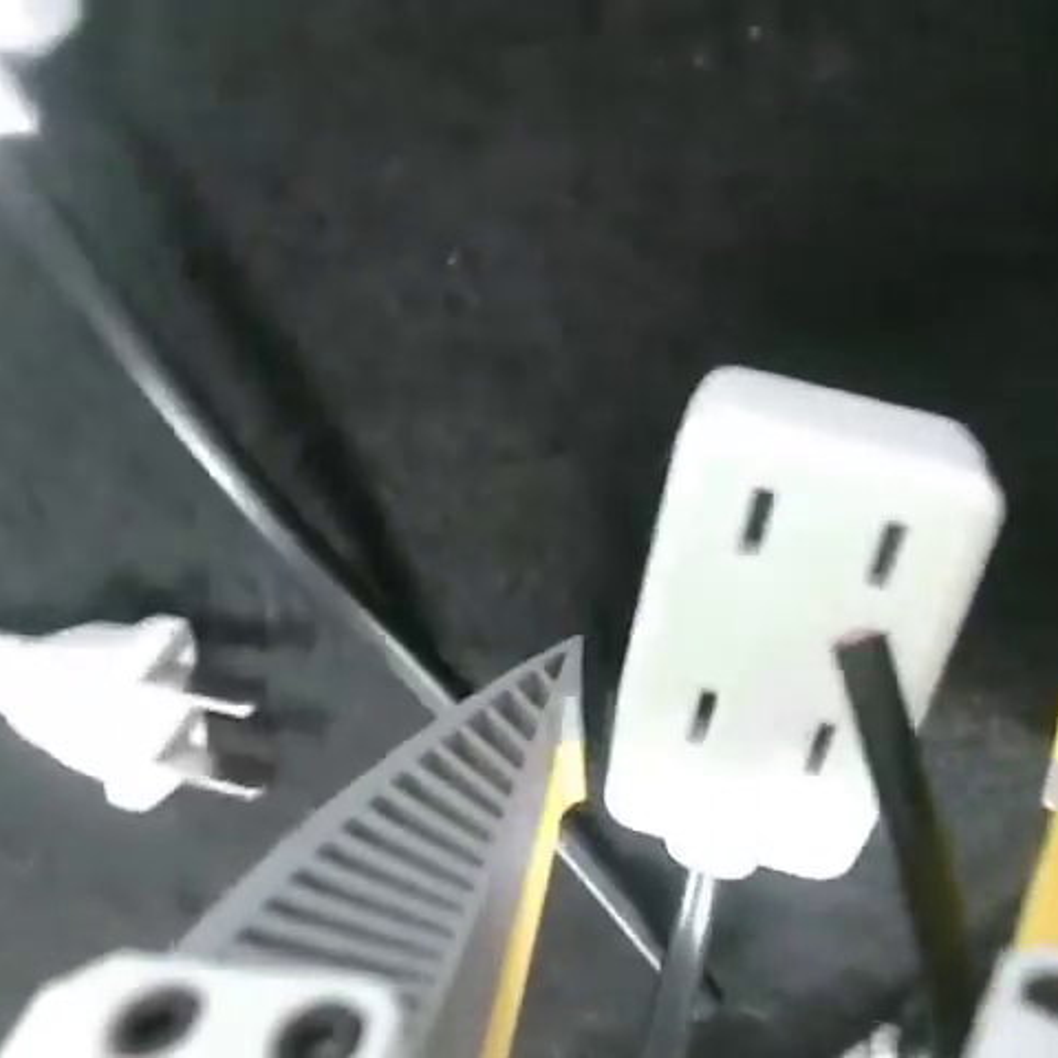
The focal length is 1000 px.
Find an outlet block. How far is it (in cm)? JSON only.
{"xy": [812, 598], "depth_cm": 9.2}
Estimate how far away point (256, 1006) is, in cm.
6.8
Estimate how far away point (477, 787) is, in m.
0.10
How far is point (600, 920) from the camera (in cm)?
13.7
